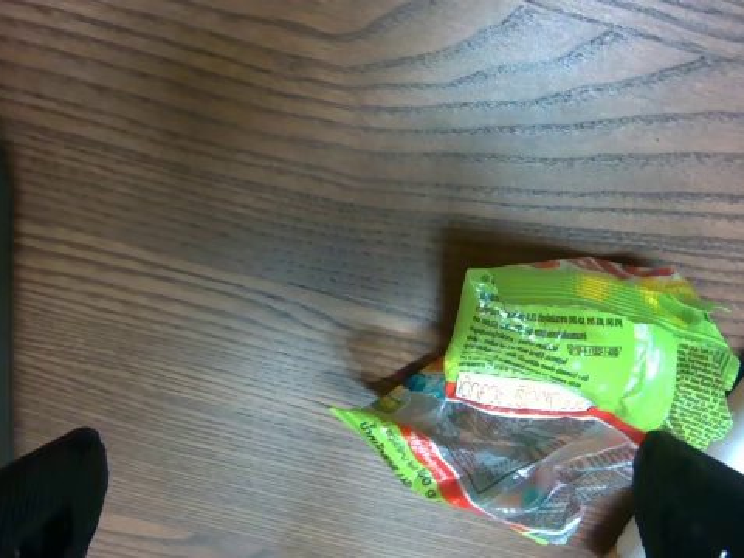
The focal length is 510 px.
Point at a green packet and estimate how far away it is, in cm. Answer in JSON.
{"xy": [586, 341], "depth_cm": 15.8}
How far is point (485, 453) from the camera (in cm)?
19.9
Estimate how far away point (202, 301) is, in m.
0.222
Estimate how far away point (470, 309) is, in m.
0.157
